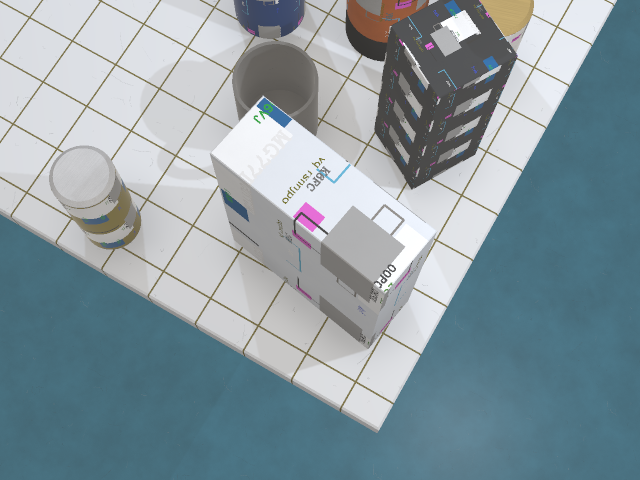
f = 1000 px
Query: Need depth of the box at pixel (440, 86) from the camera. (Unit: metres) Format: JSON
Result: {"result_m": 0.740}
Query: Compare the depth of the can at pixel (95, 196) and the spot at (115, 139). Which is farther? Format: JSON
Result: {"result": "spot at (115, 139)"}
Query: From the camera, how far is the spot at (108, 453)? (Unit: metres) Format: JSON
Result: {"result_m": 1.586}
